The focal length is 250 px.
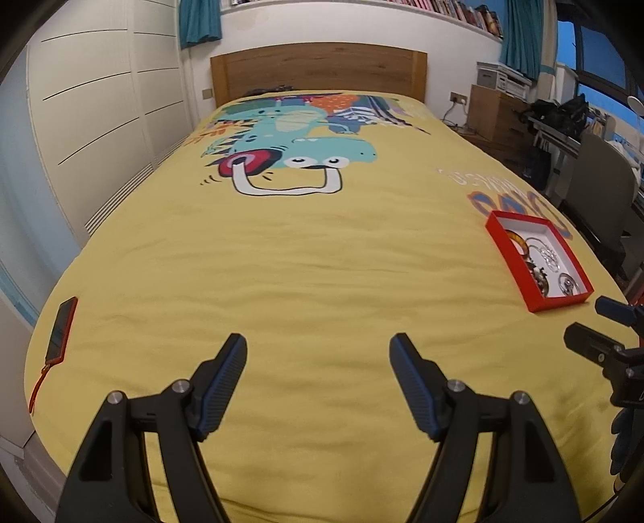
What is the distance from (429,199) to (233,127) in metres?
0.952

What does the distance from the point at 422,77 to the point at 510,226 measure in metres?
1.660

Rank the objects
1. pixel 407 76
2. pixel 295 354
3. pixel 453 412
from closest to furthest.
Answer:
pixel 453 412 → pixel 295 354 → pixel 407 76

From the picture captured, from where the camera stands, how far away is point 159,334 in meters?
0.272

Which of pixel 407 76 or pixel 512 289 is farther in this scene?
pixel 407 76

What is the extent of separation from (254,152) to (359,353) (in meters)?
0.647

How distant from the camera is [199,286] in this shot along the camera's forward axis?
0.327 meters

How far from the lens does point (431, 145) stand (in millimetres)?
761

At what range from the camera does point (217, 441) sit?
19.0cm

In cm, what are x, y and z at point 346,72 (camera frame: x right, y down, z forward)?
(19.4, -139.2, 130.8)

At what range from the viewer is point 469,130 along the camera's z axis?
4.826 ft

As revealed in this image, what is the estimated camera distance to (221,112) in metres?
1.169

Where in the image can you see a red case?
[62,328]

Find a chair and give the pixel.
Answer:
(604, 193)

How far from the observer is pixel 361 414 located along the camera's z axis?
210 millimetres

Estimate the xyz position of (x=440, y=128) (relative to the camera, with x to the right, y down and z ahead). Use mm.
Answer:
(645, -754, 1028)

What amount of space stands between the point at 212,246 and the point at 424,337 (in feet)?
1.129

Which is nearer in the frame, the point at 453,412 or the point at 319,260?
the point at 453,412

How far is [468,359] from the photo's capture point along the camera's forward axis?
23.2 centimetres
